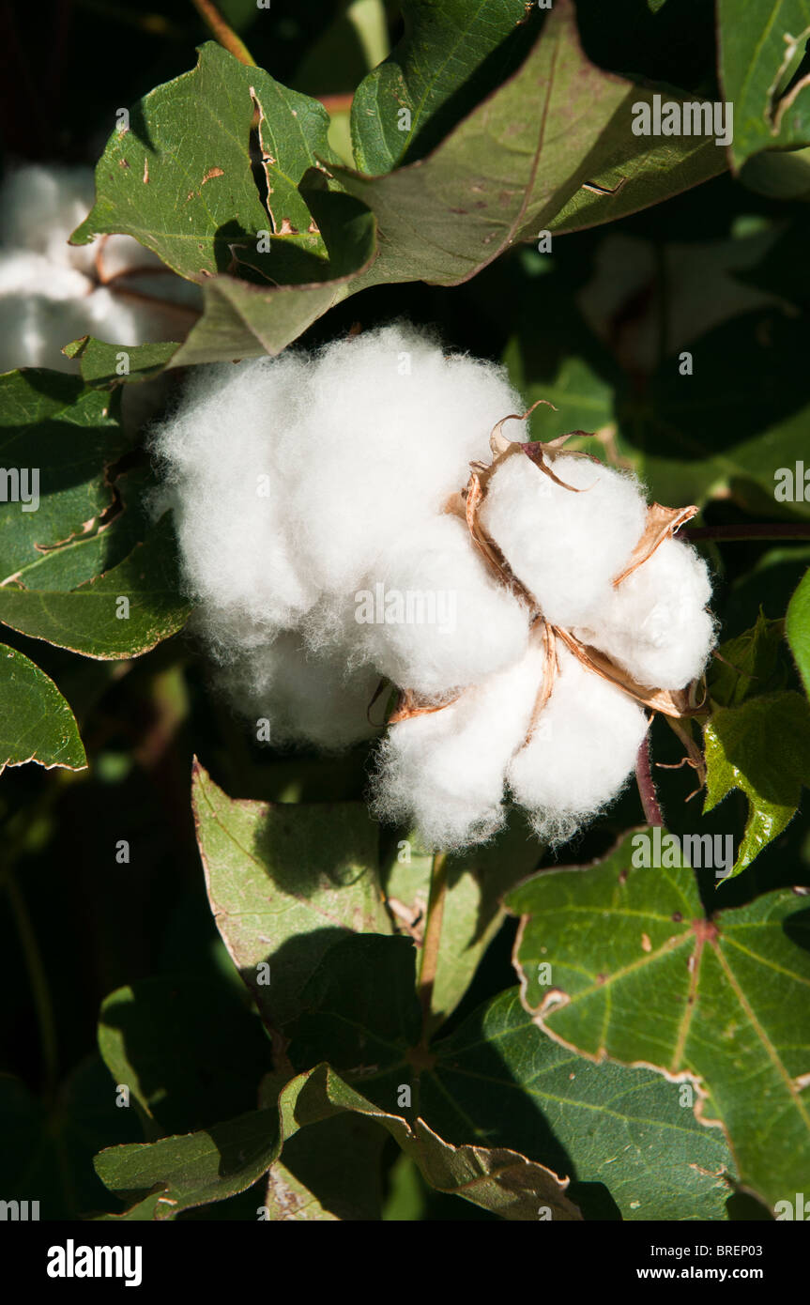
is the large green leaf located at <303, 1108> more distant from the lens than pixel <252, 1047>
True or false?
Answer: false
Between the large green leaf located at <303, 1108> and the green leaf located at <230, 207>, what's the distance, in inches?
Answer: 6.4 in
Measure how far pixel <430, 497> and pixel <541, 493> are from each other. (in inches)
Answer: 0.9 in
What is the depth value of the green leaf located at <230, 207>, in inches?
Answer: 11.0 in
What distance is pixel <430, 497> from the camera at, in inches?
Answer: 10.7 in
